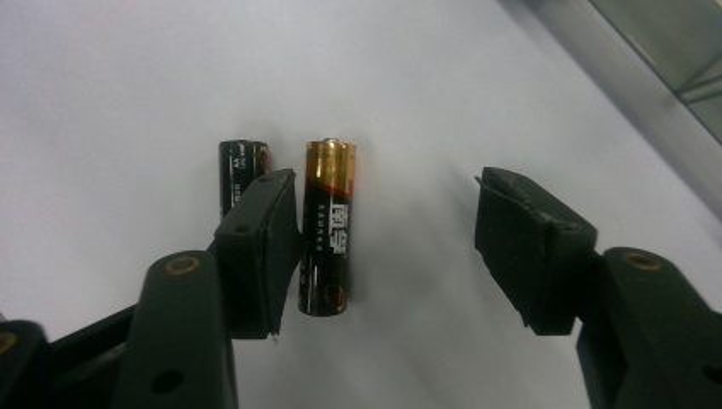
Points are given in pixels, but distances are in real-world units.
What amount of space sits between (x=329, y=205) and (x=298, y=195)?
0.018 m

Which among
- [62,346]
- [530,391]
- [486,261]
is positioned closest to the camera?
[62,346]

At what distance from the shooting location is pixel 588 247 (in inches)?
2.72

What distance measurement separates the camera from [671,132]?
108 mm

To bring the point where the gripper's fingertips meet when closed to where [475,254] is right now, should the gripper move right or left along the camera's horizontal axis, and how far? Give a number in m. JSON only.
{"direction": "right", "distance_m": 0.027}

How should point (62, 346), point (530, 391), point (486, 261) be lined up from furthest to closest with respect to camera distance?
point (530, 391) → point (486, 261) → point (62, 346)

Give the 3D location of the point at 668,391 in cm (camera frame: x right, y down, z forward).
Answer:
(3.8, 2.3, 4.5)

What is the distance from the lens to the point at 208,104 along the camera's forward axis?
11.7cm

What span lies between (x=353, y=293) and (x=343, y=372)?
2.5cm

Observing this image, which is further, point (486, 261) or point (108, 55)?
point (108, 55)

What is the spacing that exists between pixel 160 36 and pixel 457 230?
11.2cm

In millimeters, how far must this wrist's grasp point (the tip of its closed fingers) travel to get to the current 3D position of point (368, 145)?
25

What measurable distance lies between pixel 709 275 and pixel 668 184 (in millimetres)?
29

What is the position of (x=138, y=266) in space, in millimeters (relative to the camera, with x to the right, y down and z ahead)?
(-72, 20, 120)

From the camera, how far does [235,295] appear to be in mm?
72

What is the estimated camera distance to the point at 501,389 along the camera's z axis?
11.4 centimetres

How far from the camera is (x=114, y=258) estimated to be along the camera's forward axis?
0.120 metres

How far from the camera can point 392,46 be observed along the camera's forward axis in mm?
112

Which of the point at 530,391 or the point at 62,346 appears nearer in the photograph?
the point at 62,346

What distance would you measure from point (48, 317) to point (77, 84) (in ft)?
0.256

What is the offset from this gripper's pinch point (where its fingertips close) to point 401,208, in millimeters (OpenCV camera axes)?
(4, -5, 2)

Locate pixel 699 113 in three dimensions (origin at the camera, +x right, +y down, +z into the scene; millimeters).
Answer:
(98, -26, 106)

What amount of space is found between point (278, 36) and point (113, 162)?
6.7 centimetres

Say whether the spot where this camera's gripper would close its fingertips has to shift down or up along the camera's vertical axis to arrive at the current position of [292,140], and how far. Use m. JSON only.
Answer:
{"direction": "up", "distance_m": 0.026}

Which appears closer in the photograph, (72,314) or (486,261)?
(486,261)

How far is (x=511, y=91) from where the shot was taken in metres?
0.111

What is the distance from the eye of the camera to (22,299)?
123 millimetres
